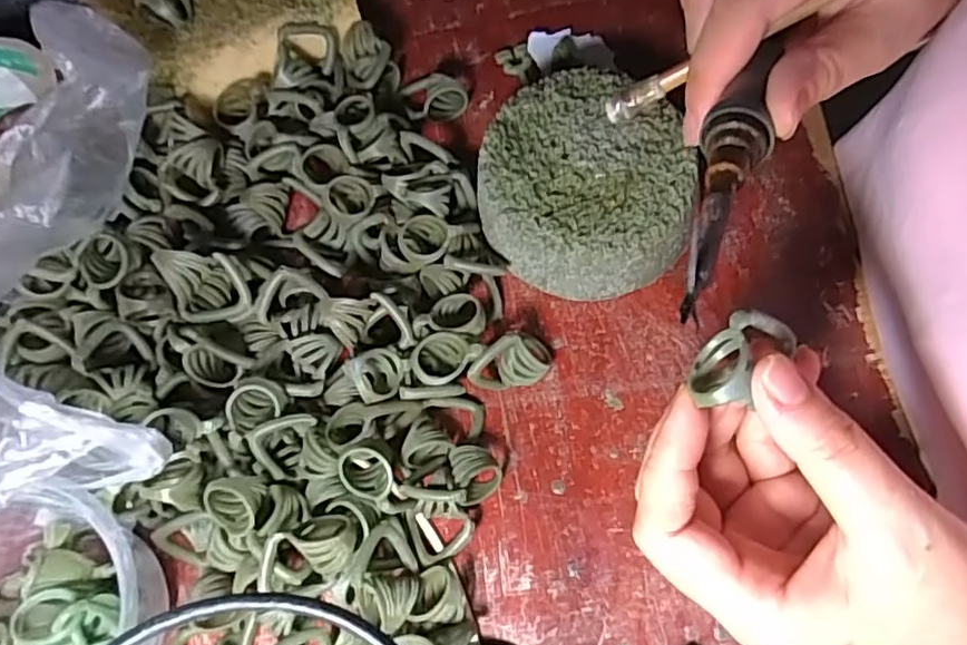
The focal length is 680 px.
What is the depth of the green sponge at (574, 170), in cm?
33.8
